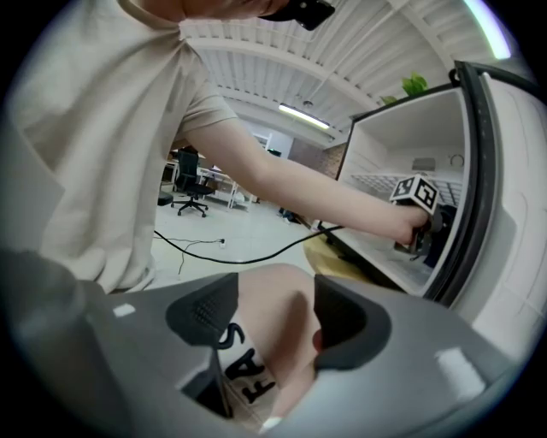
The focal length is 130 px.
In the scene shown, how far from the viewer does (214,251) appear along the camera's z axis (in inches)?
50.86

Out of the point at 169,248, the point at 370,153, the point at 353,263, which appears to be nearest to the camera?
the point at 353,263

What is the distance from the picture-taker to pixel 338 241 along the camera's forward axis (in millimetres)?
362

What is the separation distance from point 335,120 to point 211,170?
3081mm

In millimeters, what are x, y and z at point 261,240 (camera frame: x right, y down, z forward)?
(-202, 408, 1895)

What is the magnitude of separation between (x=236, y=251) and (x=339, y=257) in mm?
1324

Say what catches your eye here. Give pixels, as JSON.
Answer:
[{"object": "cable", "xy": [235, 263]}]

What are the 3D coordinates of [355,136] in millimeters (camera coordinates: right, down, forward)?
(295, -283, 382)

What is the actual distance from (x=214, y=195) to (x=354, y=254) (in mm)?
3086

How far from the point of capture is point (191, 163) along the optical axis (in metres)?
1.843

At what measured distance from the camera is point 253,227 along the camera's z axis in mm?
2229

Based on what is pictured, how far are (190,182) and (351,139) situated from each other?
2.069m

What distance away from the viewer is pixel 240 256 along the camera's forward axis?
54.80 inches

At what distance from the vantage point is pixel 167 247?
102.5 centimetres

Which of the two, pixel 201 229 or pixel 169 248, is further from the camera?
pixel 201 229

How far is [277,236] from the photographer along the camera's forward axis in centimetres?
223.6

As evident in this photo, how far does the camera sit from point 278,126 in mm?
2953

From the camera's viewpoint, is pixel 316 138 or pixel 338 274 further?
pixel 316 138
